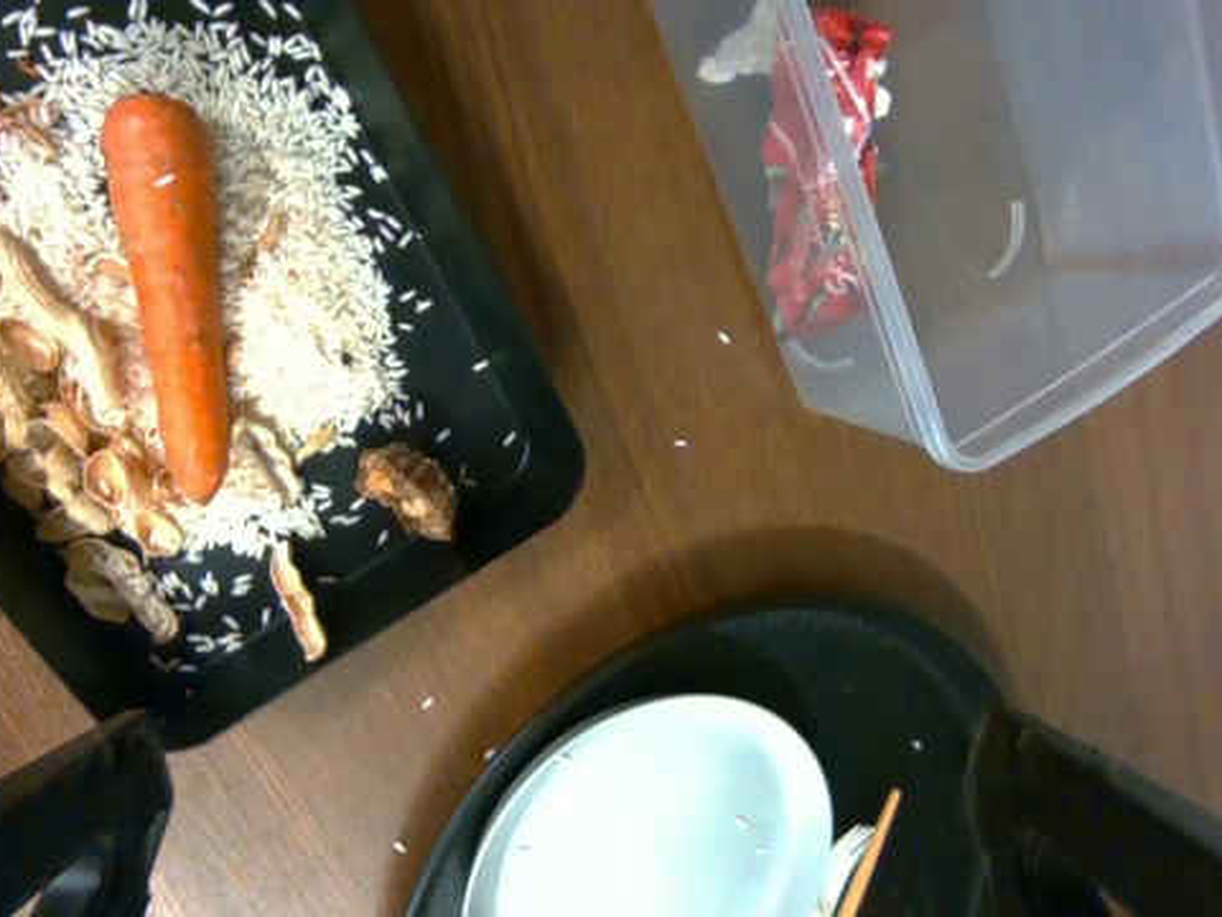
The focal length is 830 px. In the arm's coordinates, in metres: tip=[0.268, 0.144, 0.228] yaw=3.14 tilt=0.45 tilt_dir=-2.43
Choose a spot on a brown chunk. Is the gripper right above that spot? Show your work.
Brown chunk: at (406, 482)
Going straight down, the gripper lands at: (358, 451)
Gap right in the image ≈ 0.015 m
Gap up in the image ≈ -0.011 m
Image right, in the arm's axes = (cos(yaw), sin(yaw)) = (cos(3.14), sin(3.14)) = (-1.000, 0.002)
Image up, in the arm's axes = (-sin(yaw), cos(yaw)) = (-0.002, -1.000)
Move = gap right × image right + gap up × image up = 0.015 × (-1.000, 0.002) + (-0.011) × (-0.002, -1.000) = (-0.015, 0.011) m
New position = tip + move = (0.268, 0.144) + (-0.015, 0.011) = (0.253, 0.155) m
Distance to move = √((-0.015)² + 0.011²) = 0.019 m
Lined up (within 0.02 m)? 0.019 < 0.02, so yes
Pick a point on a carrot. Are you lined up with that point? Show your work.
Carrot: at (156, 138)
Going straight down, the gripper lands at: (358, 451)
Gap right in the image ≈ -0.059 m
Gap up in the image ≈ 0.103 m
Image right, in the arm's axes = (cos(yaw), sin(yaw)) = (cos(3.14), sin(3.14)) = (-1.000, 0.002)
Image up, in the arm's axes = (-sin(yaw), cos(yaw)) = (-0.002, -1.000)
Move = gap right × image right + gap up × image up = -0.059 × (-1.000, 0.002) + 0.103 × (-0.002, -1.000) = (0.059, -0.103) m
New position = tip + move = (0.268, 0.144) + (0.059, -0.103) = (0.327, 0.041) m
Distance to move = √(0.059² + (-0.103)²) = 0.119 m
Lined up (within 0.02 m)? 0.119 ≥ 0.02, so no
